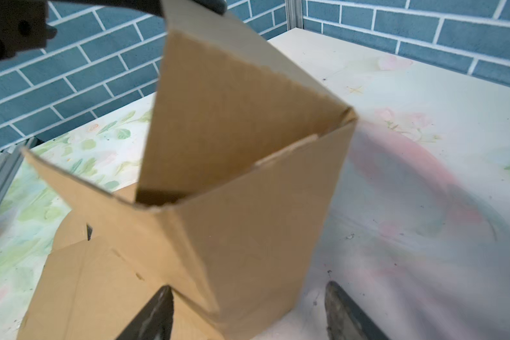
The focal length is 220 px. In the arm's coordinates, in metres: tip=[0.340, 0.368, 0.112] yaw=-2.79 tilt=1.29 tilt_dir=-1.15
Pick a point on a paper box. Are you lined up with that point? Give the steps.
Paper box: at (232, 108)
Where the gripper would land if lowered vertically: (243, 294)
Gap right in the picture: about 0.015 m, after correcting for the viewing angle (in raw pixels, the point is left of the landing spot)
Gap up in the picture: about 0.008 m
Picture right, in the arm's axes = (cos(yaw), sin(yaw)) = (cos(-2.79), sin(-2.79)) = (-0.939, -0.344)
Picture up, in the arm's axes = (-sin(yaw), cos(yaw)) = (0.344, -0.939)
Move = gap right * picture right + gap up * picture up = 0.015 * (-0.939, -0.344) + 0.008 * (0.344, -0.939) = (-0.011, -0.013) m
New position = tip + move = (0.340, 0.368) + (-0.011, -0.013) = (0.329, 0.355) m
Length of the move = sqrt((-0.011)^2 + (-0.013)^2) = 0.017 m
Lined up (within 0.02 m)? 0.017 < 0.02, so yes
